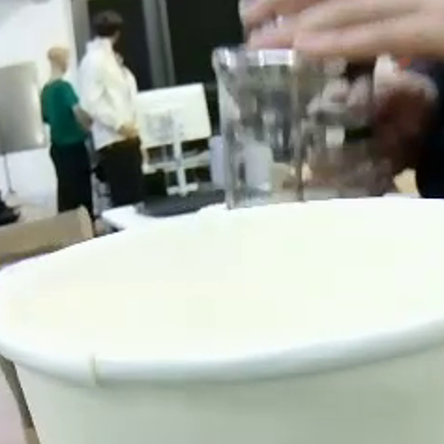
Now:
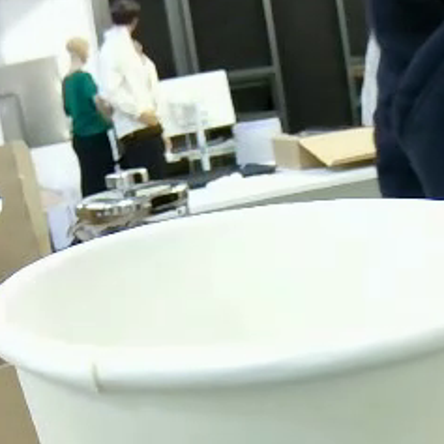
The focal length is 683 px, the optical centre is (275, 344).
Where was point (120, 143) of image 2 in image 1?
[98, 153]
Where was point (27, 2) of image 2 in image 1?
[7, 8]
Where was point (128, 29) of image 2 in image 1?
[110, 41]
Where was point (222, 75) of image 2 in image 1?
[199, 89]
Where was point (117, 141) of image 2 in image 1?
[94, 151]
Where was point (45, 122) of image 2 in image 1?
[21, 128]
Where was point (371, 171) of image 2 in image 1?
hidden
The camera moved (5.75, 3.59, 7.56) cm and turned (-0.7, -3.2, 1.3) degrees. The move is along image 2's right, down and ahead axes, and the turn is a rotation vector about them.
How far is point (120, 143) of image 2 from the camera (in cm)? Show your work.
Match in image 1: (98, 153)
Lens distortion: too large to triangulate
Estimated depth ≈ 412.2 cm
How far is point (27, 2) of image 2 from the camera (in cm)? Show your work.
Match in image 1: (7, 8)
Lens distortion: too large to triangulate
Estimated depth ≈ 539.2 cm
